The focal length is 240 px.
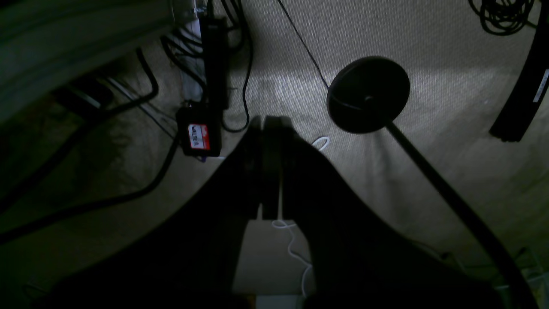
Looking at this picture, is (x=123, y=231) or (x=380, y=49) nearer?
(x=380, y=49)

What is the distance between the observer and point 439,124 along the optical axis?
2.249ft

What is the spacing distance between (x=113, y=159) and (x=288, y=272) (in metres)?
0.886

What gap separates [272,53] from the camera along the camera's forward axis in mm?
569

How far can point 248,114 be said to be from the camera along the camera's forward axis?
2.162ft

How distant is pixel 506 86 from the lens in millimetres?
626

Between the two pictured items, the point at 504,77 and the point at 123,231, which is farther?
the point at 123,231

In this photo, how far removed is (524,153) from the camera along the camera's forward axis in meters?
0.754

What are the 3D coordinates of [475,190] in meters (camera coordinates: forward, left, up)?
(0.845, -0.726, -0.129)

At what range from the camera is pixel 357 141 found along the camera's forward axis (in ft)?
2.381

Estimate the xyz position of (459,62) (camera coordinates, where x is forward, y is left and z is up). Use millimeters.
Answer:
(586, -464, 232)

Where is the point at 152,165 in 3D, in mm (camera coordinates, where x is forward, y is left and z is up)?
(750, 392, -34)

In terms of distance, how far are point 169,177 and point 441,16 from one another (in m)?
0.860

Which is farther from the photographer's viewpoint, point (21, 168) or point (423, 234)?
point (423, 234)

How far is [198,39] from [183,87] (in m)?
0.132

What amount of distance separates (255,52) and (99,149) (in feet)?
1.820

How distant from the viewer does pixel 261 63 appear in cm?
58.1

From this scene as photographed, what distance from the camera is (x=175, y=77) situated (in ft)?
1.949

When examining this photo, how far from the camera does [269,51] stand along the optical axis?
0.565 metres

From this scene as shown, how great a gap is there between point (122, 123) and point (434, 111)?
0.880m

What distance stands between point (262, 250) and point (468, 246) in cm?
96.0
